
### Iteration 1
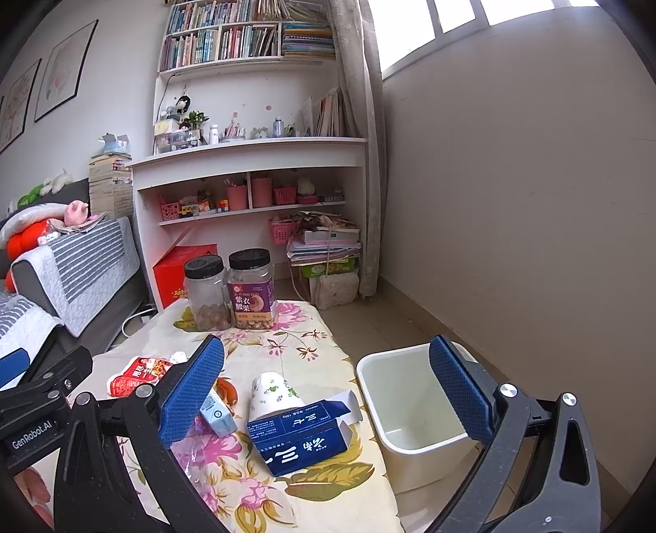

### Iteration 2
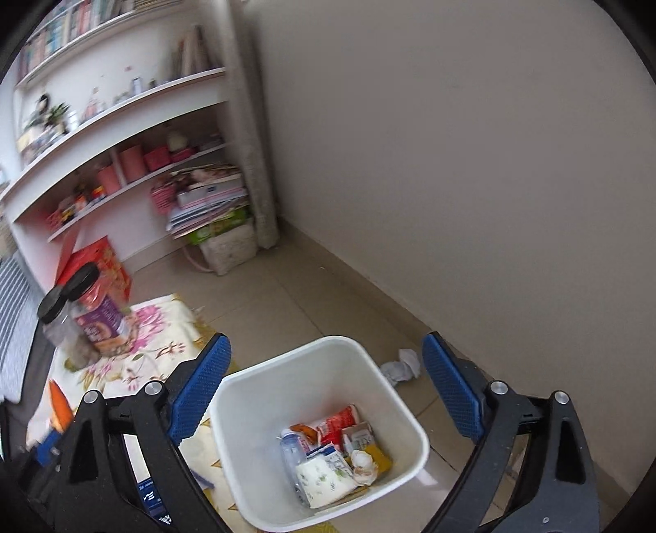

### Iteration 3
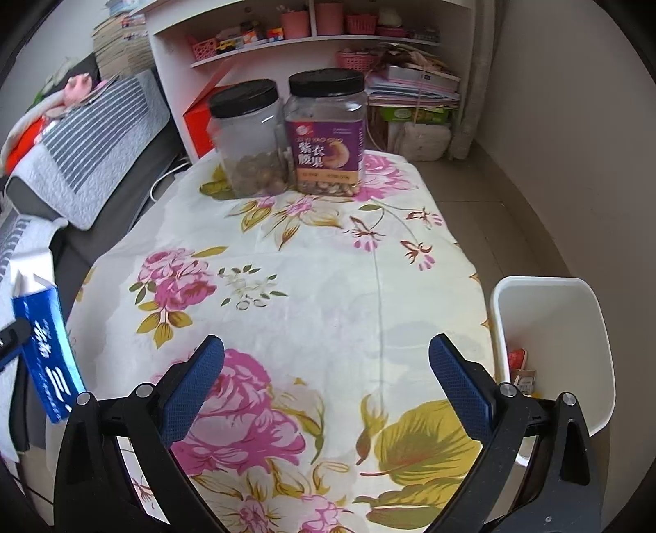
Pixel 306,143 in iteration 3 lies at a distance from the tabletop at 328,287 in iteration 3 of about 17.8 cm.
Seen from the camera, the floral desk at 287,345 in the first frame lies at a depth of 49.4 cm.
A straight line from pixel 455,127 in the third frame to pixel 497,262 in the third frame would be 50.0 cm long.
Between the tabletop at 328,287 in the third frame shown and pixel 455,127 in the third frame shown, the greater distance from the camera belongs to pixel 455,127 in the third frame shown.
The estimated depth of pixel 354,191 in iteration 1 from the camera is 116.3 cm.
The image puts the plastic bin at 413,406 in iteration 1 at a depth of 51.2 cm.
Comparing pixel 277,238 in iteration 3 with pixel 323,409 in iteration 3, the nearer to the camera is pixel 323,409 in iteration 3.
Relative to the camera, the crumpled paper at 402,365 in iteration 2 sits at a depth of 51.8 cm.
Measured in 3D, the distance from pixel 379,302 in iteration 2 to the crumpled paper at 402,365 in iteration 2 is 20.9 cm.
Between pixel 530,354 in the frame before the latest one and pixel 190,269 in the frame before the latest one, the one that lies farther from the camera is pixel 190,269 in the frame before the latest one.
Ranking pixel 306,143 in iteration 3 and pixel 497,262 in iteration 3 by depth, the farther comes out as pixel 497,262 in iteration 3.
